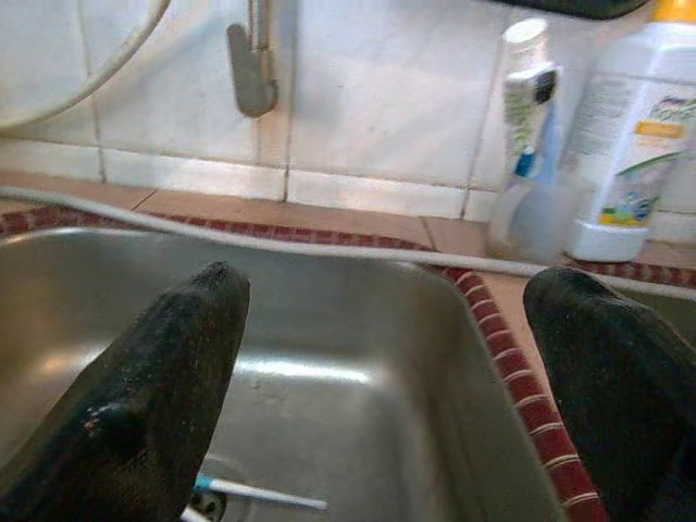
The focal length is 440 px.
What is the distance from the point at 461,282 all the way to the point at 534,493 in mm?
179

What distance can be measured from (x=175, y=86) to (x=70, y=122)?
117mm

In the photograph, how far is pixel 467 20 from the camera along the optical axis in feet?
1.313

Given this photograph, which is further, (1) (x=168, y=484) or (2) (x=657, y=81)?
(2) (x=657, y=81)

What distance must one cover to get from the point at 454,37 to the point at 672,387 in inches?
16.37

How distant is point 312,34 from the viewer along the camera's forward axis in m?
0.403

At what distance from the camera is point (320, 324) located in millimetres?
436

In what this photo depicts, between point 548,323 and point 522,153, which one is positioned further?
point 522,153

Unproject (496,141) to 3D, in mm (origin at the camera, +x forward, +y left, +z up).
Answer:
(451, -155, 117)

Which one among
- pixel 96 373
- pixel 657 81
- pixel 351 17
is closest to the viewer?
pixel 96 373

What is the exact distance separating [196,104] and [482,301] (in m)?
0.329

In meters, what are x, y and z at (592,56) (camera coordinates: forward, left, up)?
(0.413, -0.235, 0.190)

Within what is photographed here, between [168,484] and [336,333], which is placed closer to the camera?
[168,484]

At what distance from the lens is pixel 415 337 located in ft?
1.318

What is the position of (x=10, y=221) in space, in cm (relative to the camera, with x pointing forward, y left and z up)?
(37.2, 29.1, 2.8)

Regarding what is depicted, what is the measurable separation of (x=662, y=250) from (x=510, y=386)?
332 mm

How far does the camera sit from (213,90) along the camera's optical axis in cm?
42.4

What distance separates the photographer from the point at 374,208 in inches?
18.80

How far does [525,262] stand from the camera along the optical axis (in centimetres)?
37.9

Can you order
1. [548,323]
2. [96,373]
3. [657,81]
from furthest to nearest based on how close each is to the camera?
[657,81]
[548,323]
[96,373]

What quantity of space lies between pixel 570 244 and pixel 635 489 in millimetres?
390

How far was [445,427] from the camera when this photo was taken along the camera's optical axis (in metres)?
0.354

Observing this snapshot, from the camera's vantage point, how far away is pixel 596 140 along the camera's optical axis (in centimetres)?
39.1
